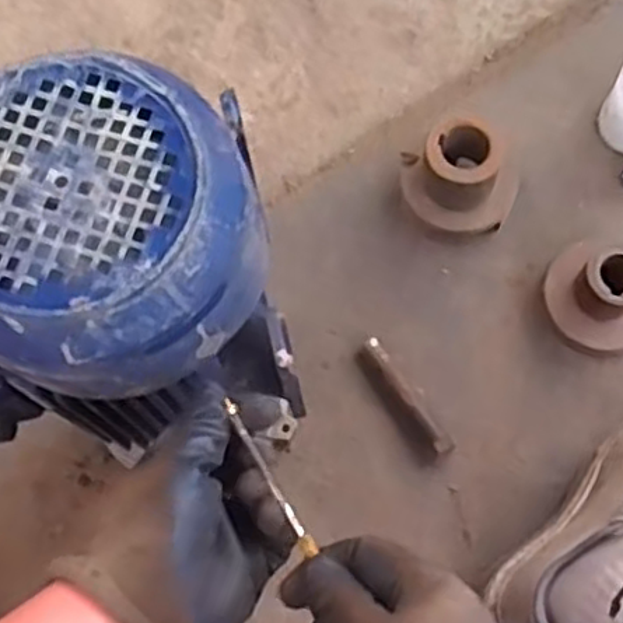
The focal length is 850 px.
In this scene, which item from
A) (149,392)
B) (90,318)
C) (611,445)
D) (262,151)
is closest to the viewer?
(90,318)

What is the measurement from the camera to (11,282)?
437 mm

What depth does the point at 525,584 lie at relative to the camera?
71.2cm

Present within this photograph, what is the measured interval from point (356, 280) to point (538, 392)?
0.741ft

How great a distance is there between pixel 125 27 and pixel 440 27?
380 mm

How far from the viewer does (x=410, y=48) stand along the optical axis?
1.031 m

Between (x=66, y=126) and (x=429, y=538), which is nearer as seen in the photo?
(x=66, y=126)

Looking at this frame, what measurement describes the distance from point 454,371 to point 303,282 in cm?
18.9

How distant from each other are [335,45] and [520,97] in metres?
0.231

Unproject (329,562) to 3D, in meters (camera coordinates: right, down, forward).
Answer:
(0.009, 0.127, 0.421)

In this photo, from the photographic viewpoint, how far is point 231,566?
43.0cm

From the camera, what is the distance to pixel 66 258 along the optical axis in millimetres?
440

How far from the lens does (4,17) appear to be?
1.057 metres

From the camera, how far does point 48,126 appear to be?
467 mm

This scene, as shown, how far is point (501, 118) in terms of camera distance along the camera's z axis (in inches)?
38.28

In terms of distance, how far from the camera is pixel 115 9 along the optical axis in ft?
3.492

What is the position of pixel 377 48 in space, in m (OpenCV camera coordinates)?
(0.080, -0.316, 1.037)

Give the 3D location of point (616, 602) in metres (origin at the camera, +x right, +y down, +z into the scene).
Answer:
(0.241, 0.230, 0.647)

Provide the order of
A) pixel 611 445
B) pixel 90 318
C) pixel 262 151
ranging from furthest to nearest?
1. pixel 262 151
2. pixel 611 445
3. pixel 90 318

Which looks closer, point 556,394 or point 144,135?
point 144,135

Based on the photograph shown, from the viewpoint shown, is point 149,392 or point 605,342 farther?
point 605,342

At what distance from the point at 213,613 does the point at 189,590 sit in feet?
0.079

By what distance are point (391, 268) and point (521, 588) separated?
36.4 centimetres
